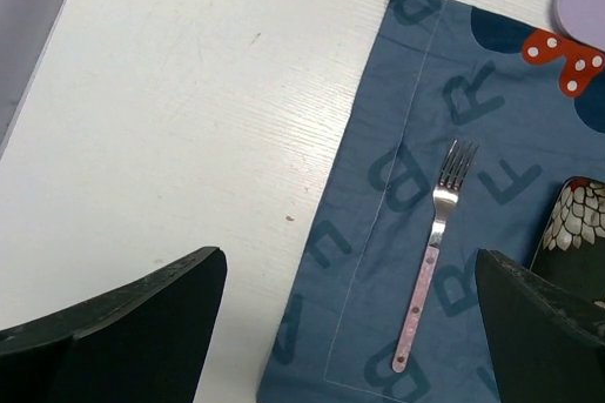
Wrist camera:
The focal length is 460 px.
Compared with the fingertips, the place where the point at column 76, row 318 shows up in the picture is lower.
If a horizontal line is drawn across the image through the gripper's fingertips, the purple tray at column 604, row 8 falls above it.
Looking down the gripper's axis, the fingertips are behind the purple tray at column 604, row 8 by 35.1 cm.
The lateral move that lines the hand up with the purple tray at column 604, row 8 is 23.6 cm right.
